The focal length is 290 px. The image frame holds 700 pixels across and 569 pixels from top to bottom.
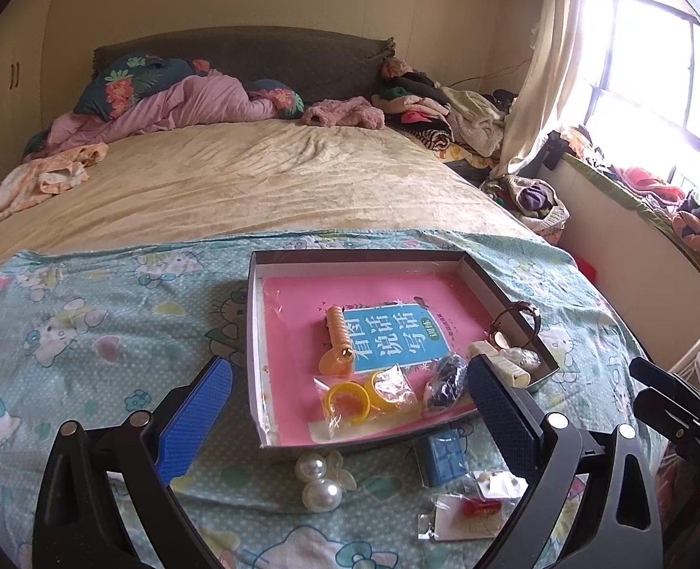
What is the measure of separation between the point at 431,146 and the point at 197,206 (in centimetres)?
139.4

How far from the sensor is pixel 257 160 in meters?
0.697

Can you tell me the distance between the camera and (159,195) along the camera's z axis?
0.481m

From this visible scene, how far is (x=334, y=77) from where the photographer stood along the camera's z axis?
1.553 m

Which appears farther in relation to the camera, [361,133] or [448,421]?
[361,133]

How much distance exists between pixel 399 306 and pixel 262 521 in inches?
10.47

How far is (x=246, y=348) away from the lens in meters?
0.217

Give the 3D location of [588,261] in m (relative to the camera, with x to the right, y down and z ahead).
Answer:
(1.429, -0.132, 1.304)

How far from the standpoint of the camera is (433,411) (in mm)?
212

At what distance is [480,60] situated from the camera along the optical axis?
5.804 ft

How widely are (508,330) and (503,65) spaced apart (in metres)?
2.414

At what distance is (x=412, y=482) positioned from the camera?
0.184 m

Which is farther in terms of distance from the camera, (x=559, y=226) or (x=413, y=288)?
(x=559, y=226)

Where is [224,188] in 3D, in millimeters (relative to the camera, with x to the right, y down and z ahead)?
(-255, -194, 531)

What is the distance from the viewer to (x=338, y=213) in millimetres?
514

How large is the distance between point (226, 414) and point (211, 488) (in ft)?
0.222

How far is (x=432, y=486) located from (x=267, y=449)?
0.124 metres

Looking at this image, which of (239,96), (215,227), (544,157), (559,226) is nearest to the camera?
(215,227)

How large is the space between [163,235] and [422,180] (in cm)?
67.9

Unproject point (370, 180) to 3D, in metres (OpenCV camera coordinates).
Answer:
(0.052, -0.260, 0.696)

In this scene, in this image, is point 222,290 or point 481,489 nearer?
point 481,489

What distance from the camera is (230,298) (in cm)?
30.4

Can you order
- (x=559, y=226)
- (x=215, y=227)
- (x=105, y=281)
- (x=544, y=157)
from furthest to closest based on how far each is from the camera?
(x=544, y=157), (x=559, y=226), (x=215, y=227), (x=105, y=281)
